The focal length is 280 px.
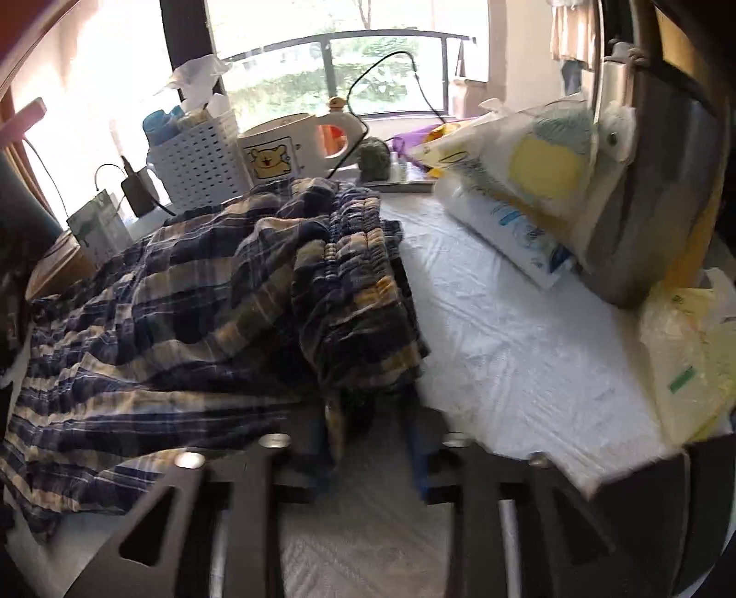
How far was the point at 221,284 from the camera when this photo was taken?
0.424 ft

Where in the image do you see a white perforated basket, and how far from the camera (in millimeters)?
[203,161], 234 millimeters

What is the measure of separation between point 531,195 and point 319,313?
5.91 inches

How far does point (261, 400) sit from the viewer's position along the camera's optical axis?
0.112 metres

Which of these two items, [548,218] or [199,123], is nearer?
[548,218]

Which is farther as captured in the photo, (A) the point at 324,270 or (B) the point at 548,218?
(B) the point at 548,218

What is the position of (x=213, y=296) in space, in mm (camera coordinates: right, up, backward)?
(-76, 9, -127)

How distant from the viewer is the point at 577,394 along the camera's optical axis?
0.366 feet

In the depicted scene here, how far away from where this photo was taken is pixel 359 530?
3.61 inches

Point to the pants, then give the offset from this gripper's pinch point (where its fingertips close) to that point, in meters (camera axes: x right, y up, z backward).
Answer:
[207,298], offset (-0.080, 0.045, 0.002)

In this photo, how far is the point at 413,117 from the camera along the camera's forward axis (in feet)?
5.280

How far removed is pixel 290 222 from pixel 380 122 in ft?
6.301

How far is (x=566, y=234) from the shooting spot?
154 mm

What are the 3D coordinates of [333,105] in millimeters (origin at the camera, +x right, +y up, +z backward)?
(-36, 237, -256)

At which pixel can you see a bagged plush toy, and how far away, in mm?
(552, 161), 113 mm

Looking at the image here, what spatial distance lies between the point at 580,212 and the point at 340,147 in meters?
0.276

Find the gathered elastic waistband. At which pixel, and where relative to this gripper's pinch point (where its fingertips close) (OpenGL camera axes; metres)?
(363, 257), offset (-0.002, 0.059, 0.018)

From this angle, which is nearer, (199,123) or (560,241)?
(560,241)

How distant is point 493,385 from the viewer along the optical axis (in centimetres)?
12.5

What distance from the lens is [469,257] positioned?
0.184 meters

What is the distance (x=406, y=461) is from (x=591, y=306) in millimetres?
151
